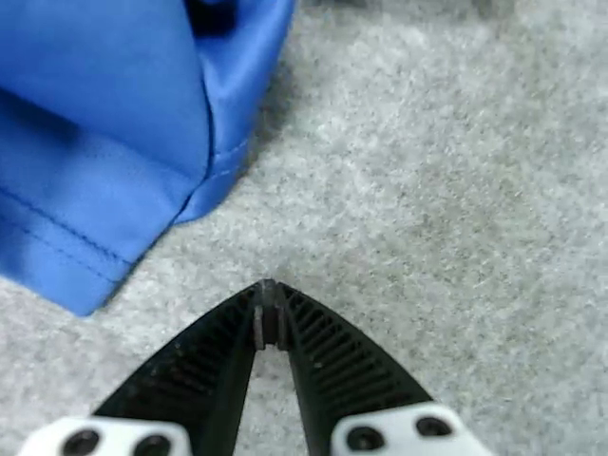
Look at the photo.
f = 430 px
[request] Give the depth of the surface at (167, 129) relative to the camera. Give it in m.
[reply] 0.087 meters
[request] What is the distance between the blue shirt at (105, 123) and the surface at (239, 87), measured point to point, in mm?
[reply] 27 millimeters
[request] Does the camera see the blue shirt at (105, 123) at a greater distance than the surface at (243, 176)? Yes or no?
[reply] no
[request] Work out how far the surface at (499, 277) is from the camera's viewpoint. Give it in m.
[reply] 0.134 meters
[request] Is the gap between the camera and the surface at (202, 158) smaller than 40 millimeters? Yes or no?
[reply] no
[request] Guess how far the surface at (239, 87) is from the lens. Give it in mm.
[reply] 85 millimeters
